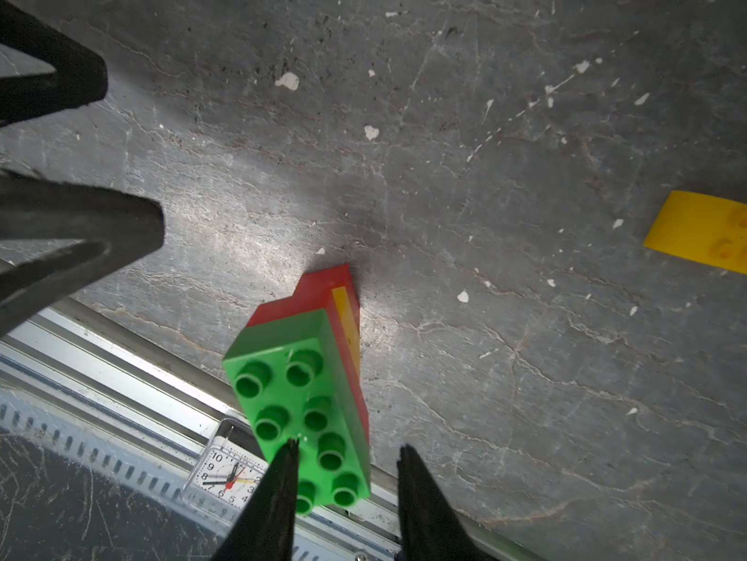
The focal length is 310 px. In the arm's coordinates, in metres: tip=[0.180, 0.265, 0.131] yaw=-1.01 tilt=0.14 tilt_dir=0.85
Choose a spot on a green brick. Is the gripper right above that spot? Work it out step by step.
Green brick: pixel (303, 403)
Spot straight below the gripper: (355, 424)
Error right in the picture ~ -0.017 m
Error up in the picture ~ 0.011 m
Picture right, in the arm's axes = (cos(yaw), sin(yaw)) = (cos(-1.01), sin(-1.01)) = (0.532, -0.847)
Picture up, in the arm's axes = (-sin(yaw), cos(yaw)) = (0.847, 0.532)
Move = error right * picture right + error up * picture up = -0.017 * (0.532, -0.847) + 0.011 * (0.847, 0.532) = (0.000, 0.020) m
Goal = tip + move = (0.180, 0.265) + (0.000, 0.020) = (0.180, 0.285) m
Length of the move = sqrt(0.000**2 + 0.020**2) = 0.02000 m
Lined up (within 0.02 m)? 0.02000 >= 0.02, so no
